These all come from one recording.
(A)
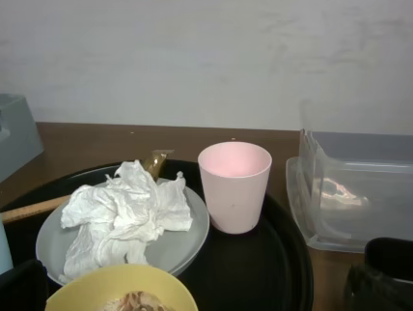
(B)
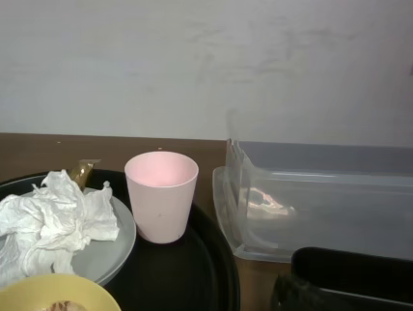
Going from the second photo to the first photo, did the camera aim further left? yes
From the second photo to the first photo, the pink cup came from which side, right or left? left
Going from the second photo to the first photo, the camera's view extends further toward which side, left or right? left
